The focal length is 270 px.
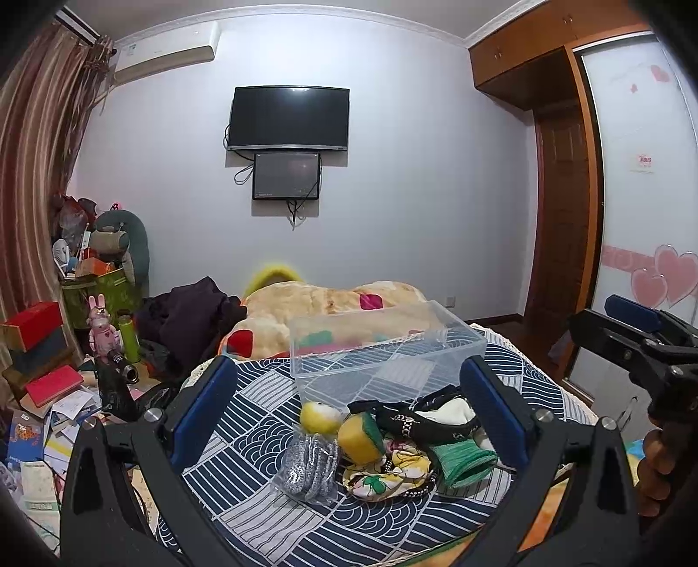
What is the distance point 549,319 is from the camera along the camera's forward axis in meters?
1.801

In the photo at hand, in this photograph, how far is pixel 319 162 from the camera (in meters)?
1.456

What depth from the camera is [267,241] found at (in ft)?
5.182

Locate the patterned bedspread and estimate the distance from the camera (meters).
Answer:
(244, 488), 0.196 meters

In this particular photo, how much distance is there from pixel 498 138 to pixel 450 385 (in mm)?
2253

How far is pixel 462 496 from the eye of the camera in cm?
17.7

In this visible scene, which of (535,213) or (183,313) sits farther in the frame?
(535,213)

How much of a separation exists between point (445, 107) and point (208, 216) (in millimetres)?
1807

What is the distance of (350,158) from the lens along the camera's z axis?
5.107 ft

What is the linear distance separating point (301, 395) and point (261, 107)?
1.612 meters

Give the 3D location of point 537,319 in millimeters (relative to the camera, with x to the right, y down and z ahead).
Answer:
(1683, 330, 1958)

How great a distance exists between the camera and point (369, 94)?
146.2cm

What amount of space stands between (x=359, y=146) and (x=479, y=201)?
101.0cm

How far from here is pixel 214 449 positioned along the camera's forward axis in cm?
24.1

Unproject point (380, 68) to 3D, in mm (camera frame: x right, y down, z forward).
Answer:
(219, -1486, 1419)

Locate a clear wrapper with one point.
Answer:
(309, 468)

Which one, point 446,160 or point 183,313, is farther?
point 446,160

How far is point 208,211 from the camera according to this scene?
1.443 metres

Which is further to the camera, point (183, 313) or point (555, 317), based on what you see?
point (555, 317)
